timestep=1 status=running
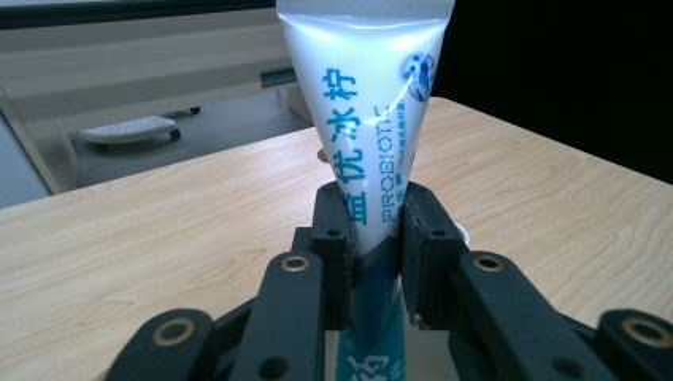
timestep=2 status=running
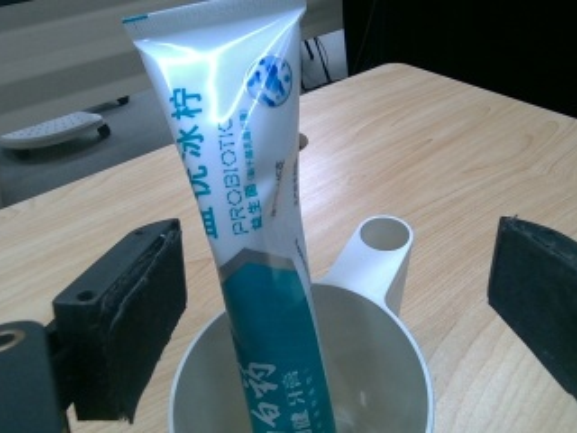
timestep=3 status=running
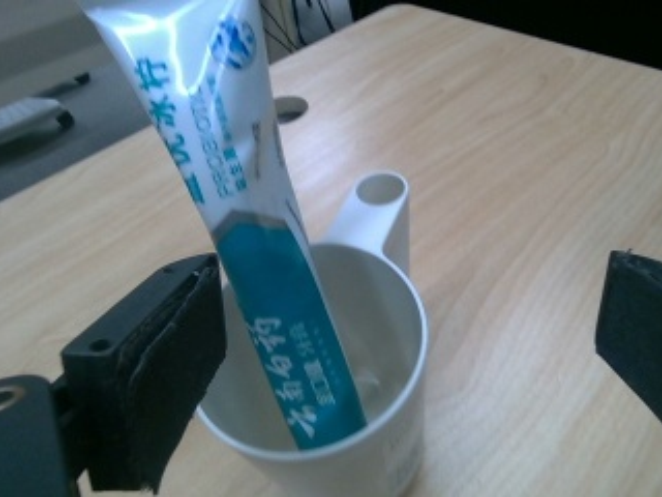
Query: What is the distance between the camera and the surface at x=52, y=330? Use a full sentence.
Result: The camera sees the surface at x=52, y=330 at a depth of 286 mm.
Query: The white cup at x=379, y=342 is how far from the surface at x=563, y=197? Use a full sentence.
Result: Between the surface at x=563, y=197 and the white cup at x=379, y=342, the distance is 183 mm.
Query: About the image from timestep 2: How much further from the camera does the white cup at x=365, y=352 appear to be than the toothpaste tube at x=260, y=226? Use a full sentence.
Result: With the toothpaste tube at x=260, y=226 set to zero depth, the white cup at x=365, y=352 sits at 48 mm.
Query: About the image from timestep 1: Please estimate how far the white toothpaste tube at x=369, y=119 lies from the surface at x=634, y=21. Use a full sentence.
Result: Measured in 3D, the distance from the white toothpaste tube at x=369, y=119 to the surface at x=634, y=21 is 791 mm.
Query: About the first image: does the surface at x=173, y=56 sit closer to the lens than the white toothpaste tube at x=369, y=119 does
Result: No.
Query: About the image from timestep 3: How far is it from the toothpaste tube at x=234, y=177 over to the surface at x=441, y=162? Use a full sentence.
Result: The Euclidean distance from the toothpaste tube at x=234, y=177 to the surface at x=441, y=162 measures 245 mm.
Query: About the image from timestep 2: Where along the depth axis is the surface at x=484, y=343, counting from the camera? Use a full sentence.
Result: The camera's distance to the surface at x=484, y=343 comes out to 216 mm.
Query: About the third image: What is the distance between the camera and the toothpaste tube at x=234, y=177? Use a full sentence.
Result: In camera coordinates, the toothpaste tube at x=234, y=177 has a depth of 114 mm.
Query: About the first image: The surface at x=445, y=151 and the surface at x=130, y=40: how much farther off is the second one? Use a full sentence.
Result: How much farther the surface at x=130, y=40 is than the surface at x=445, y=151 from the camera: 662 mm.
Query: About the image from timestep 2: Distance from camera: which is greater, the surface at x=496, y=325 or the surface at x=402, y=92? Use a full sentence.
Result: In terms of distance to the camera, between the surface at x=496, y=325 and the surface at x=402, y=92 the larger belongs to the surface at x=402, y=92.
